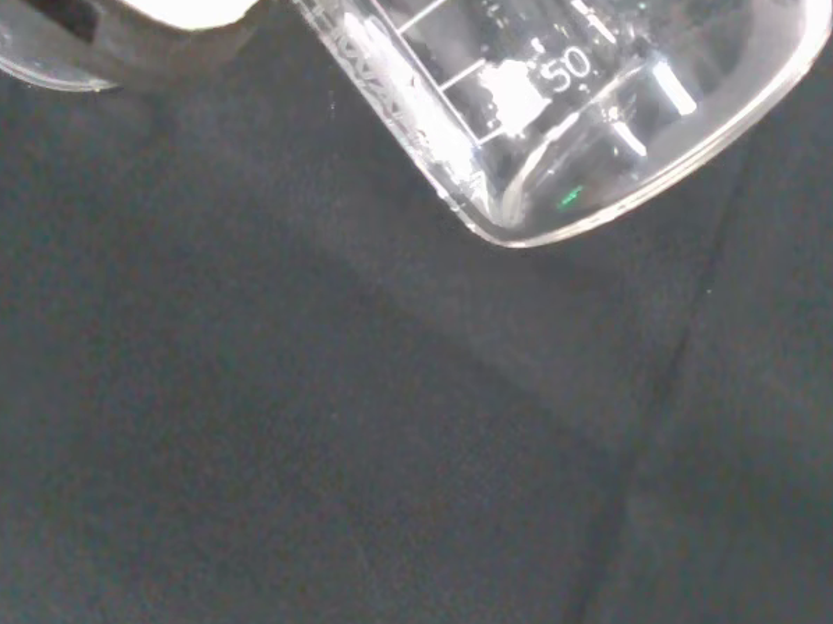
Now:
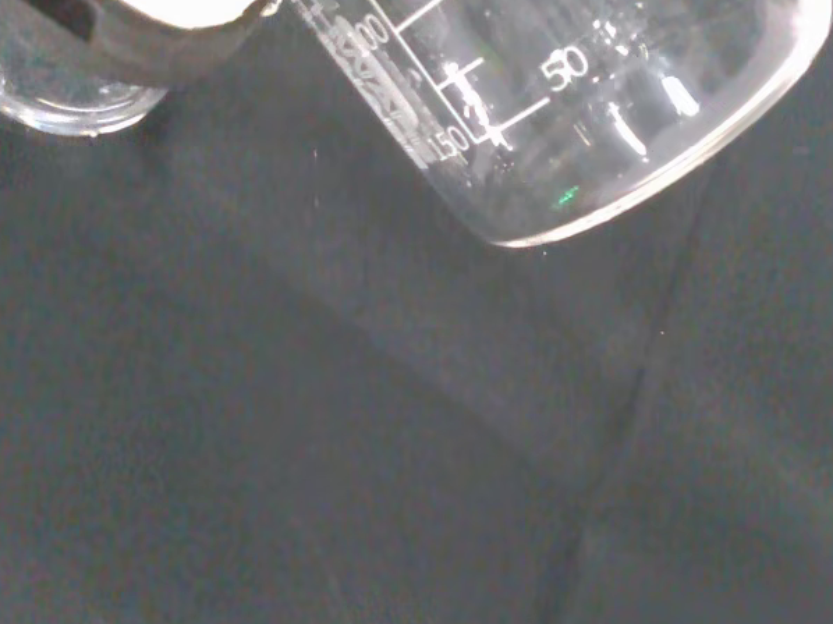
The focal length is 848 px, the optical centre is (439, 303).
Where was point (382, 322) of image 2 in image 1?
[405, 282]
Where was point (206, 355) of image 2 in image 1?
[220, 318]
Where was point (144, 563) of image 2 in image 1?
[160, 534]
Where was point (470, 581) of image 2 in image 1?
[505, 553]
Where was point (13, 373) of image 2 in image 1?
[18, 338]
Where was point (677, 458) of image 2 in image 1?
[726, 424]
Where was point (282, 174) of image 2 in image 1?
[295, 128]
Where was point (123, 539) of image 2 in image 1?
[137, 509]
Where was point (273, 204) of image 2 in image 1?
[287, 159]
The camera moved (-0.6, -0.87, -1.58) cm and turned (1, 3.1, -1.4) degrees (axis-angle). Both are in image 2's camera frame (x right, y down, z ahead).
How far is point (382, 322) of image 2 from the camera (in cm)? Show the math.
Same point in image 1: (405, 282)
Lens distortion: small
Without the rotation = (405, 282) rotated by (-1, -3.1, 1.4) degrees = (359, 295)
Disparity in y = 295 - 322 = -27 px
Pixels from centre = 295 - 303 = -8 px
Depth = (focal length · move down - pixels from centre · move ahead) / disparity = (848 · (-0.87) - (-8) · (-1.58)) / (-27) = (-737.76 - 12.64) / (-27) = -750.4 / (-27) = 27.8 cm
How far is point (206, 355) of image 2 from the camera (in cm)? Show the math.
Same point in image 1: (220, 318)
Lens distortion: small
Without the rotation = (220, 318) rotated by (-1, -3.1, 1.4) degrees = (170, 327)
Disparity in x = 170 - 206 = -36 px
Pixels from centre = 170 - 439 = -269 px
Depth = (focal length · move right - pixels from centre · move ahead) / disparity = (848 · (-0.6) - (-269) · (-1.58)) / (-36) = (-508.8 - 425.02) / (-36) = -933.82 / (-36) = 25.9 cm
